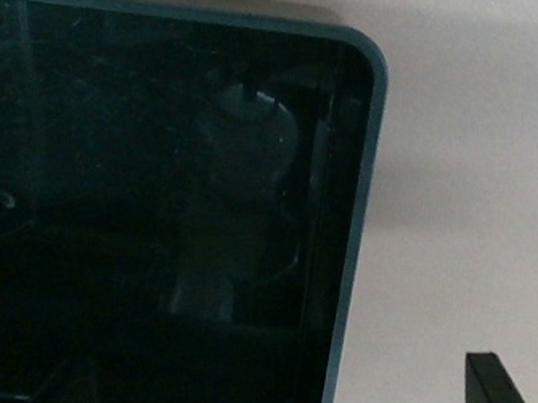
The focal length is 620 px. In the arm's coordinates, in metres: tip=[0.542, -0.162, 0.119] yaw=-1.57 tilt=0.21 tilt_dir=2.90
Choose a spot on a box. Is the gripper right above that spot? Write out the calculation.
Box: pixel (344, 281)
Spot straight below the gripper: (309, 189)
Gap right in the image ≈ 0.016 m
Gap up in the image ≈ -0.001 m
Image right, in the arm's axes = (cos(yaw), sin(yaw)) = (cos(-1.57), sin(-1.57)) = (0.001, -1.000)
Image up, in the arm's axes = (-sin(yaw), cos(yaw)) = (1.000, 0.001)
Move = gap right × image right + gap up × image up = 0.016 × (0.001, -1.000) + (-0.001) × (1.000, 0.001) = (-0.001, -0.016) m
Target = tip + move = (0.542, -0.162) + (-0.001, -0.016) = (0.541, -0.178) m
Length of the move = √((-0.001)² + (-0.016)²) = 0.016 m
Lined up (within 0.02 m)? 0.016 < 0.02, so yes
